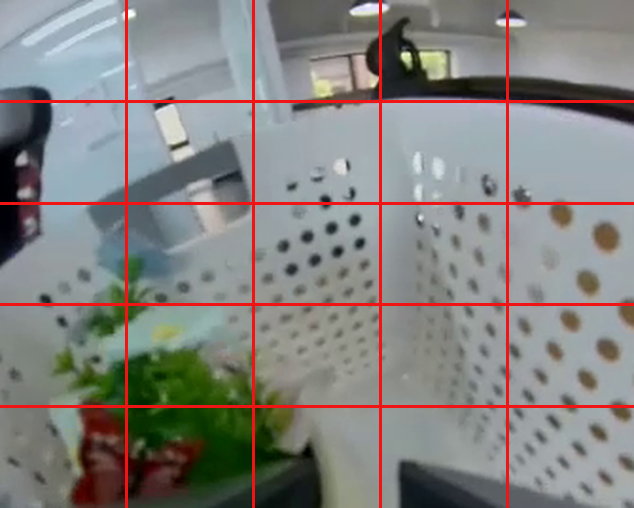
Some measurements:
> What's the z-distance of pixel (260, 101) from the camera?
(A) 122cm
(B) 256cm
(B)
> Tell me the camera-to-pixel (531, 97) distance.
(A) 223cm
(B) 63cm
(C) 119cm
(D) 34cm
(B)
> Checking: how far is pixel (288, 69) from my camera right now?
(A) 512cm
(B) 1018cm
(A)
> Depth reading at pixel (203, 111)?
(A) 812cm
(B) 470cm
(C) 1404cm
(B)
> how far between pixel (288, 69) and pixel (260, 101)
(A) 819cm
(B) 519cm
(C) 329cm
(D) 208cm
(C)
